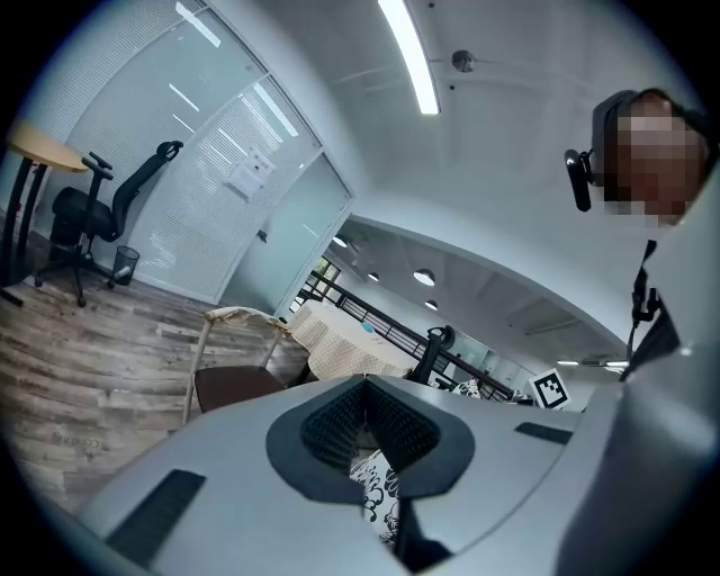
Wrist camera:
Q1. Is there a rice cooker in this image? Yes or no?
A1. no

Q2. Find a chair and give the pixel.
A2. <231, 388>

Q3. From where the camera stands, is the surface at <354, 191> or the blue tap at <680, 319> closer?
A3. can't see any blue tap

